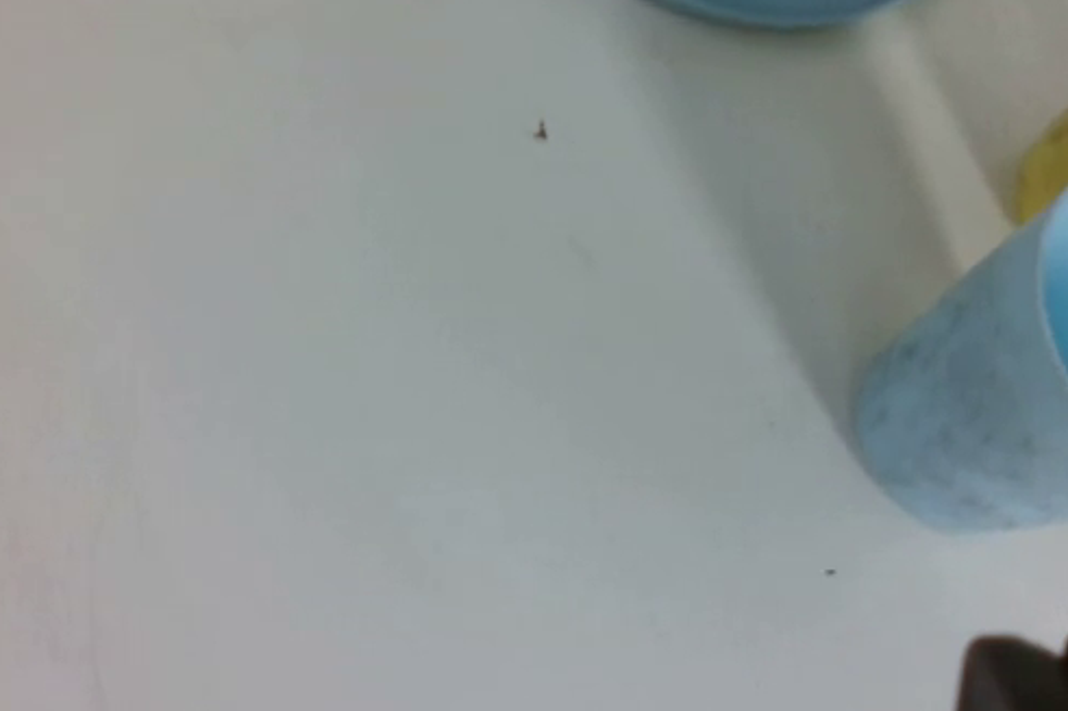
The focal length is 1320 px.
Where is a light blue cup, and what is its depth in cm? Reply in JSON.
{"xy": [1058, 394], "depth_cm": 28.0}
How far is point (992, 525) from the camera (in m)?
0.339
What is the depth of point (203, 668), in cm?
28.5
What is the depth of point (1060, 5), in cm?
44.5
